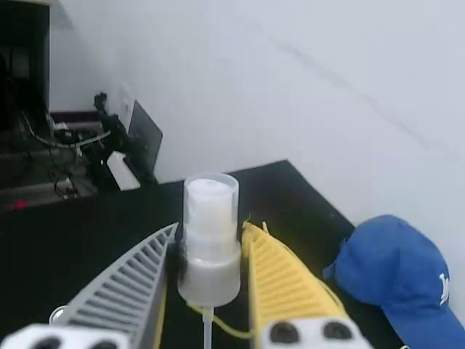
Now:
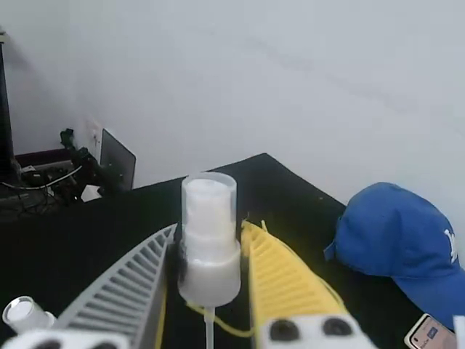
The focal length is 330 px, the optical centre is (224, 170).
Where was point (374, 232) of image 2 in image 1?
[373, 263]
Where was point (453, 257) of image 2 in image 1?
[442, 299]
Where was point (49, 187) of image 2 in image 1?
[78, 147]
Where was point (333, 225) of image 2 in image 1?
[338, 244]
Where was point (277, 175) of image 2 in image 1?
[294, 184]
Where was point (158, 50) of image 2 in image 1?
[198, 36]
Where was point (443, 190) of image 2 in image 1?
[449, 232]
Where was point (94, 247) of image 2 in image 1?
[117, 238]
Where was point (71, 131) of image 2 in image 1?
[105, 96]
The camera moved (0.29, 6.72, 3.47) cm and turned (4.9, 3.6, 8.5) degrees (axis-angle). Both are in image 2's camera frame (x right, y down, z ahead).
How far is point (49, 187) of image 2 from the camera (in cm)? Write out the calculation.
Same point in image 1: (78, 147)
Lens distortion: small
With the camera's turn undone = (78, 147) rotated by (-4.9, -3.6, -8.5) degrees = (53, 199)
Disparity in y = 199 − 187 = 12 px
Pixels from centre = 199 − 170 = 29 px
Depth = (focal length × move down − pixels from centre × move ahead) ÷ disparity = (330 × 6.72 − 29 × 3.47) ÷ 12 = (2217.6 − 100.63) ÷ 12 = 2116.97 ÷ 12 = 176.4 cm
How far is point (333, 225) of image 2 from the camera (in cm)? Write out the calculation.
Same point in image 1: (338, 244)
Lens distortion: small
With the camera's turn undone = (338, 244) rotated by (-4.9, -3.6, -8.5) degrees = (329, 256)
Disparity in y = 256 − 225 = 31 px
Pixels from centre = 256 − 170 = 86 px
Depth = (focal length × move down − pixels from centre × move ahead) ÷ disparity = (330 × 6.72 − 86 × 3.47) ÷ 31 = (2217.6 − 298.42) ÷ 31 = 1919.18 ÷ 31 = 61.9 cm
